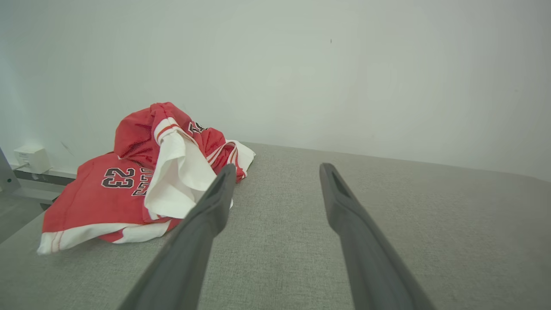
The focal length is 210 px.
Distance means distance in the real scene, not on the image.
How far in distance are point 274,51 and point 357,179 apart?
1.335 feet

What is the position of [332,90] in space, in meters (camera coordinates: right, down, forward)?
(0.162, -0.213, 0.587)

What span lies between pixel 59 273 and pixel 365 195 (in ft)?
1.271

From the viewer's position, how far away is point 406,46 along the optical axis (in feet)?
1.747

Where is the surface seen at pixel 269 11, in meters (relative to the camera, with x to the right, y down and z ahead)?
(-0.018, -0.390, 0.516)

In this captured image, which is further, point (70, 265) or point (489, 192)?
point (489, 192)

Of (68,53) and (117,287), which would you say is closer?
(117,287)

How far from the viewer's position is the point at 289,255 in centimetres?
22.6

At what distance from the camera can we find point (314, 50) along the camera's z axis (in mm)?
547

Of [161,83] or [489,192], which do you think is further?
[161,83]

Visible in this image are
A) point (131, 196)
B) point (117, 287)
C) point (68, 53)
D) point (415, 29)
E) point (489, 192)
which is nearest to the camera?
point (117, 287)

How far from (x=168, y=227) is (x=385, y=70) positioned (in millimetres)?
629

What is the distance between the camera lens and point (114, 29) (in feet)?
1.776

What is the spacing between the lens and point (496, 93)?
22.33 inches

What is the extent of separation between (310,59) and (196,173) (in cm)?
47.0

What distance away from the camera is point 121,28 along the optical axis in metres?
0.539

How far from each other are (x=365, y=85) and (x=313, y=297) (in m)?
0.564

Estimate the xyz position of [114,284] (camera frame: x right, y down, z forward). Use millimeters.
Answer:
(-151, 113, 185)

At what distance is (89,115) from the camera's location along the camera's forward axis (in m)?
0.646

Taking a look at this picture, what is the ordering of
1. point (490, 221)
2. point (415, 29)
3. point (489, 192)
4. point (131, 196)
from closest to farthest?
point (131, 196) → point (490, 221) → point (489, 192) → point (415, 29)

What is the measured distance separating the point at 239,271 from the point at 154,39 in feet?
2.099

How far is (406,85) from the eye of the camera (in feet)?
1.877

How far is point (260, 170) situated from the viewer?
1.213 feet
